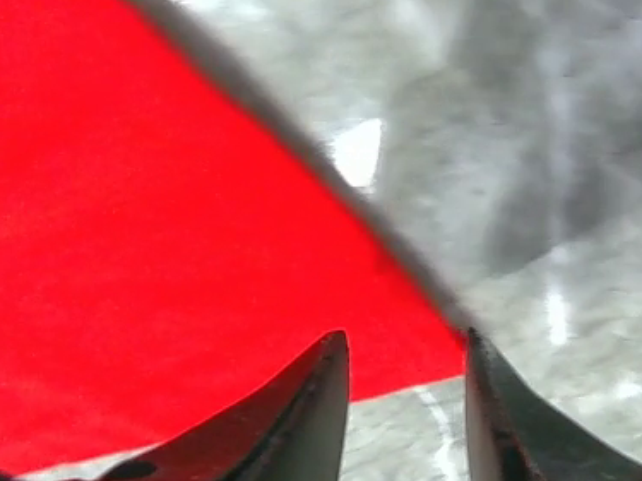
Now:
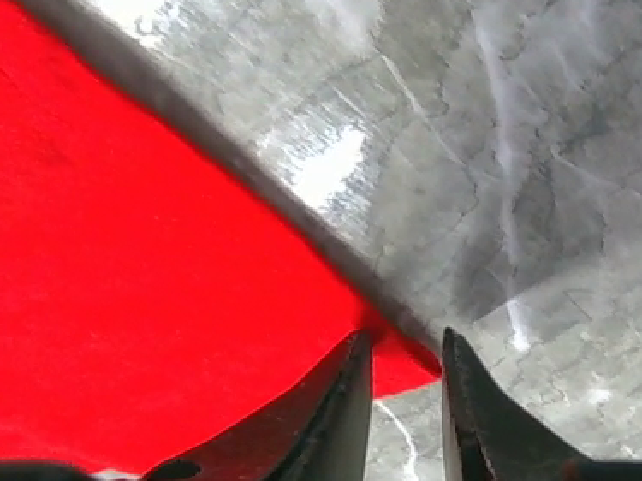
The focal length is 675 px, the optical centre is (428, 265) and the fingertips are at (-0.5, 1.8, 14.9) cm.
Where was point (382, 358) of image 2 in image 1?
[428, 347]
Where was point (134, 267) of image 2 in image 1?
[207, 252]
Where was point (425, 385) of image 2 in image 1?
[459, 376]
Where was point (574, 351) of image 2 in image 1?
[607, 347]
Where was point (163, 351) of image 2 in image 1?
[222, 332]
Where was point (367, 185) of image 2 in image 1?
[431, 185]
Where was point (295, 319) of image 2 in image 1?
[351, 307]
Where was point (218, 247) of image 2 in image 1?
[287, 237]
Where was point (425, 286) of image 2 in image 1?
[475, 280]
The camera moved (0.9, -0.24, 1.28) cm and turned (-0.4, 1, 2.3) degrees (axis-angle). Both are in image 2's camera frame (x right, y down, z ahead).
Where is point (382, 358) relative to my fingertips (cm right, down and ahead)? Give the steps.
Match in image 1: (428, 347)
Lens distortion: small
With the camera's turn undone = (428, 347) rotated by (0.4, -1, -2.3) degrees = (419, 342)
Disparity in x = 419 - 382 = 37 px
Pixels from centre = 419 - 428 = -9 px
Depth = (focal length * move right - pixels from centre * move ahead) / disparity = (675 * 0.9 - (-9) * 1.28) / 37 = (607.5 - (-11.52)) / 37 = 619.02 / 37 = 16.7 cm
Right of the camera = (x - centre x) * depth / focal length = (382 - 428) * 16.7 / 675 = -1.1 cm
Down from the camera = (y - centre y) * depth / focal length = (358 - 265) * 16.7 / 675 = 2.3 cm
From the fingertips = (right, down, depth) - fingertips = (-1.1, 2.3, 16.7) - (-0.5, 1.8, 14.9) = (-0.6, 0.5, 1.8) cm
Between the fingers? maybe
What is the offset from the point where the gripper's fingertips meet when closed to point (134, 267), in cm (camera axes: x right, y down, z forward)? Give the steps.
Match in image 1: (207, 252)
Lens distortion: small
With the camera's turn undone = (207, 252) rotated by (0.4, -1, -2.3) degrees = (193, 256)
Disparity in x = 193 - 134 = 59 px
Pixels from centre = 193 - 428 = -235 px
Depth = (focal length * move right - pixels from centre * move ahead) / disparity = (675 * 0.9 - (-235) * 1.28) / 59 = (607.5 - (-300.8)) / 59 = 908.3 / 59 = 15.4 cm
Right of the camera = (x - centre x) * depth / focal length = (134 - 428) * 15.4 / 675 = -6.7 cm
Down from the camera = (y - centre y) * depth / focal length = (267 - 265) * 15.4 / 675 = 0.0 cm
From the fingertips = (right, down, depth) - fingertips = (-6.7, 0.0, 15.4) - (-0.5, 1.8, 14.9) = (-6.2, -1.8, 0.5) cm
Between the fingers? no
